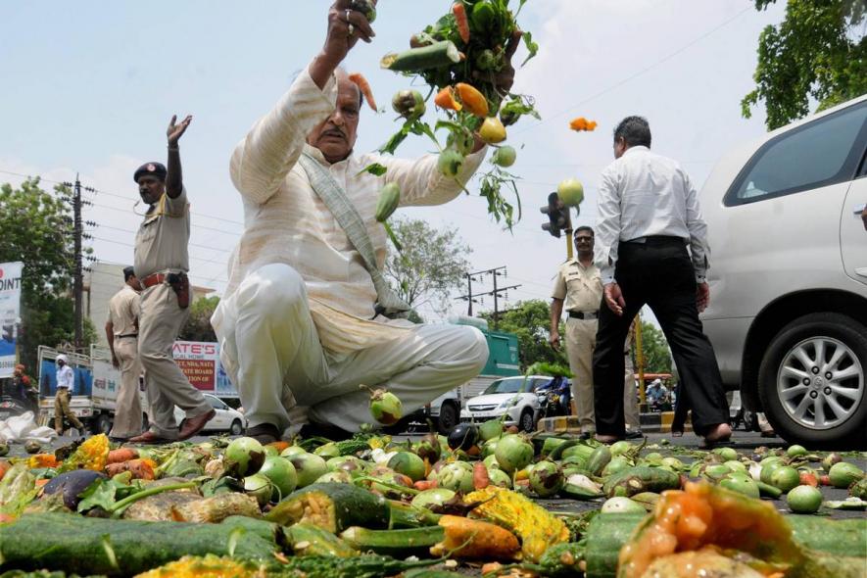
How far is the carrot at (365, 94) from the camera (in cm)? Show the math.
Endpoints: (350, 73), (377, 111)
True span: about 26.0 cm
Apparent span = sqrt((377 - 350)^2 + (111 - 73)^2) = 47 px
Focal length: about 840 px
Distance = focal length * true span / apparent span = 840 * 26.0 / 47 = 464.7 cm
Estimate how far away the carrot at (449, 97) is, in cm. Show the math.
Endpoints: (434, 104), (461, 104)
True span: about 9.9 cm
Apparent span = 461 - 434 = 27 px
Distance = focal length * true span / apparent span = 840 * 9.9 / 27 = 308.0 cm
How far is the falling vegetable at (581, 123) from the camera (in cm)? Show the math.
Endpoints: (568, 124), (597, 124)
True span: about 13.5 cm
Apparent span = 597 - 568 = 29 px
Distance = focal length * true span / apparent span = 840 * 13.5 / 29 = 391.0 cm
